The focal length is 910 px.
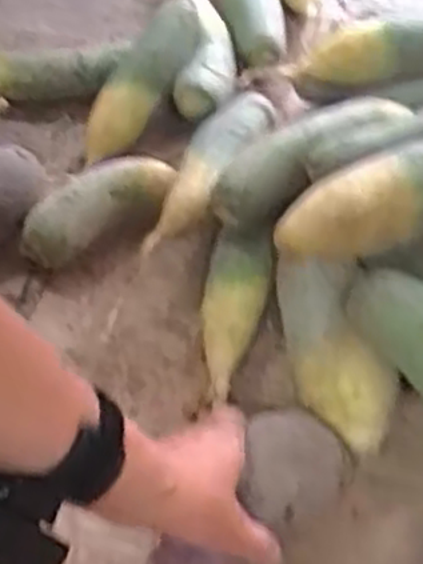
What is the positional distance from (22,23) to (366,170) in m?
0.532

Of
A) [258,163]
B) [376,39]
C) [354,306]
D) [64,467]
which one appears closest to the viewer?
[64,467]

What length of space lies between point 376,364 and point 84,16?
57.1 centimetres

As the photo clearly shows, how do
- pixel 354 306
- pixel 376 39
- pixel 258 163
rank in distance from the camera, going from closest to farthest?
pixel 354 306 < pixel 258 163 < pixel 376 39

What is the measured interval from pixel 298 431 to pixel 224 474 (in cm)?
9.0

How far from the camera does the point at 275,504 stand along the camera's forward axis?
0.576m

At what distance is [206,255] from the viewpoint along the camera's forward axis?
0.726 m

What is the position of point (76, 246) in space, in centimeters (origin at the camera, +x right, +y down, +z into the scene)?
(-11.2, -3.0, 75.1)

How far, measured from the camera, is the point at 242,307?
678mm

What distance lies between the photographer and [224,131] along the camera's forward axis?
0.752 meters

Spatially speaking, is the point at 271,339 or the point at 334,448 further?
the point at 271,339

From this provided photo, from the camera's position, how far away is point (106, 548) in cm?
63.0

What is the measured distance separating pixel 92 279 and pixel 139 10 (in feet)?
1.183

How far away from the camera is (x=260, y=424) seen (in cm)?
61.0

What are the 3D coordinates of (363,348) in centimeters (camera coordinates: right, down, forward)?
(9.9, 4.3, 60.6)

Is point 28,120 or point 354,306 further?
point 28,120

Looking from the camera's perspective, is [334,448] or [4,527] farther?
[334,448]

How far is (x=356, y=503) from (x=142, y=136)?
1.255ft

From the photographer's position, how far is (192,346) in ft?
2.360

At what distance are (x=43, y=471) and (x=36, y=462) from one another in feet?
0.049

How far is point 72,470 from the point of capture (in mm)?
440

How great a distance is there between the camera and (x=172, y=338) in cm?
72.2

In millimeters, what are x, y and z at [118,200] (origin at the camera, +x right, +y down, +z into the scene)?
(-77, -67, 742)
